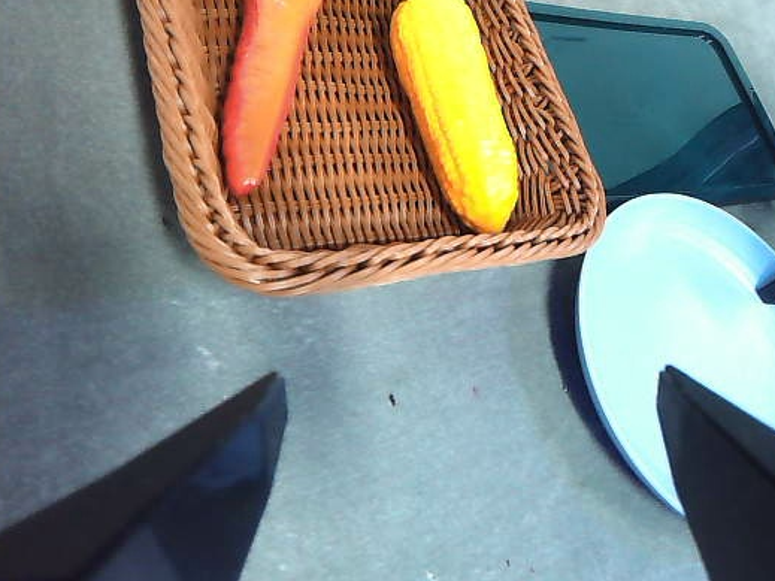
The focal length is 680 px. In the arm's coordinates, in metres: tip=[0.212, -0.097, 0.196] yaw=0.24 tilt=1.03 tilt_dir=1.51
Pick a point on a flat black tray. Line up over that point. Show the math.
Flat black tray: pixel (657, 90)
Where the gripper would land: (268, 551)
Error right in the image ≈ 0.232 m
Error up in the image ≈ 0.330 m
Image right, in the arm's axes = (cos(yaw), sin(yaw)) = (cos(0.24), sin(0.24)) = (0.971, 0.238)
Image up, in the arm's axes = (-sin(yaw), cos(yaw)) = (-0.238, 0.971)
Move = error right × image right + error up × image up = 0.232 × (0.971, 0.238) + 0.330 × (-0.238, 0.971) = (0.147, 0.376) m
New position = tip + move = (0.212, -0.097) + (0.147, 0.376) = (0.359, 0.279) m
Length of the move = √(0.147² + 0.376²) = 0.404 m
Lined up to begin with (within 0.02 m)? 0.404 ≥ 0.02, so no
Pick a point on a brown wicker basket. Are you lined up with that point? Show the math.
Brown wicker basket: pixel (166, 90)
Where the gripper would land: (268, 551)
Error right in the image ≈ -0.077 m
Error up in the image ≈ 0.140 m
Image right, in the arm's axes = (cos(yaw), sin(yaw)) = (cos(0.24), sin(0.24)) = (0.971, 0.238)
Image up, in the arm's axes = (-sin(yaw), cos(yaw)) = (-0.238, 0.971)
Move = error right × image right + error up × image up = -0.077 × (0.971, 0.238) + 0.140 × (-0.238, 0.971) = (-0.108, 0.118) m
New position = tip + move = (0.212, -0.097) + (-0.108, 0.118) = (0.104, 0.021) m
Length of the move = √((-0.108)² + 0.118²) = 0.160 m
Lined up (within 0.02 m)? 0.160 ≥ 0.02, so no
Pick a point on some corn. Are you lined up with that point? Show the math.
Corn: pixel (456, 109)
Where the gripper would land: (268, 551)
Error right in the image ≈ 0.046 m
Error up in the image ≈ 0.191 m
Image right, in the arm's axes = (cos(yaw), sin(yaw)) = (cos(0.24), sin(0.24)) = (0.971, 0.238)
Image up, in the arm's axes = (-sin(yaw), cos(yaw)) = (-0.238, 0.971)
Move = error right × image right + error up × image up = 0.046 × (0.971, 0.238) + 0.191 × (-0.238, 0.971) = (-0.001, 0.196) m
New position = tip + move = (0.212, -0.097) + (-0.001, 0.196) = (0.211, 0.099) m
Length of the move = √((-0.001)² + 0.196²) = 0.196 m
Lined up (within 0.02 m)? 0.196 ≥ 0.02, so no
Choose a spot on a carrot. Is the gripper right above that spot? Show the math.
Carrot: pixel (271, 32)
Where the gripper would land: (268, 551)
Error right in the image ≈ -0.046 m
Error up in the image ≈ 0.207 m
Image right, in the arm's axes = (cos(yaw), sin(yaw)) = (cos(0.24), sin(0.24)) = (0.971, 0.238)
Image up, in the arm's axes = (-sin(yaw), cos(yaw)) = (-0.238, 0.971)
Move = error right × image right + error up × image up = -0.046 × (0.971, 0.238) + 0.207 × (-0.238, 0.971) = (-0.094, 0.190) m
New position = tip + move = (0.212, -0.097) + (-0.094, 0.190) = (0.118, 0.093) m
Length of the move = √((-0.094)² + 0.190²) = 0.212 m
Lined up (within 0.02 m)? 0.212 ≥ 0.02, so no
